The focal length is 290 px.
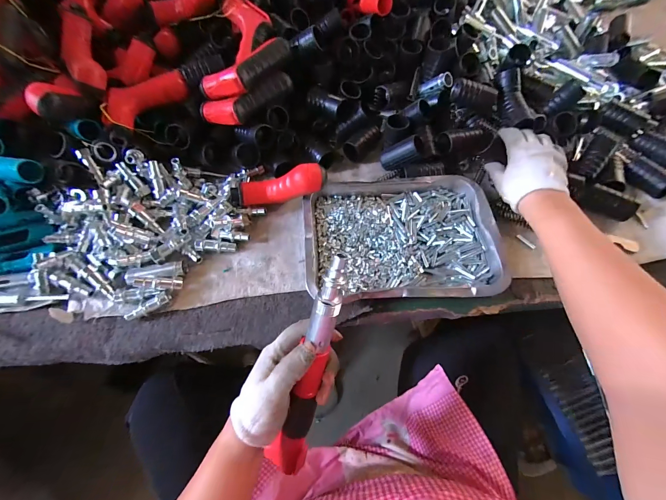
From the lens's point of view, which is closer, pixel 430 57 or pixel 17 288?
pixel 17 288

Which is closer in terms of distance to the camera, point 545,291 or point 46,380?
point 545,291

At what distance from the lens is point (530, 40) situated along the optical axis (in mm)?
560

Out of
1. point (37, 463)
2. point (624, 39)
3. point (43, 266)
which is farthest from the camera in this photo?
point (37, 463)

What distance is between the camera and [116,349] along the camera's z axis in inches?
14.08

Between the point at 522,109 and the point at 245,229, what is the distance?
452 mm

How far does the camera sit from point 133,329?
1.186 feet

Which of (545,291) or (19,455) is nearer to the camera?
(545,291)

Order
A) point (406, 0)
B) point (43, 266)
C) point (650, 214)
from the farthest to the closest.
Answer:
1. point (406, 0)
2. point (650, 214)
3. point (43, 266)

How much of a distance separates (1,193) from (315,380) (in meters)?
0.48

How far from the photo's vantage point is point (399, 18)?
1.646ft

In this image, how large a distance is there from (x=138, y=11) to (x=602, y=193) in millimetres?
773

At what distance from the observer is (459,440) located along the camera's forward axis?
1.375 feet

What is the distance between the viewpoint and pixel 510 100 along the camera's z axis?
0.45m

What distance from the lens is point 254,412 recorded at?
0.26m

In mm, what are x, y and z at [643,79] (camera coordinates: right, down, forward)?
(550, -301, 522)

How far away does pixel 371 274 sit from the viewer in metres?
0.38

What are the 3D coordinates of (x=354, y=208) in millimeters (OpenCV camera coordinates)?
(30, -59, 420)

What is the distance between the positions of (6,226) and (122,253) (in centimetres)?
15.2

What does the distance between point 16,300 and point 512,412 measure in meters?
0.73

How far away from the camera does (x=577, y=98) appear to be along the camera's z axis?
464 mm

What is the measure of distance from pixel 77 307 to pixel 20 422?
538mm

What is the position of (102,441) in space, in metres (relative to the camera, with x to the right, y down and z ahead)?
(-0.613, 0.508, 0.781)
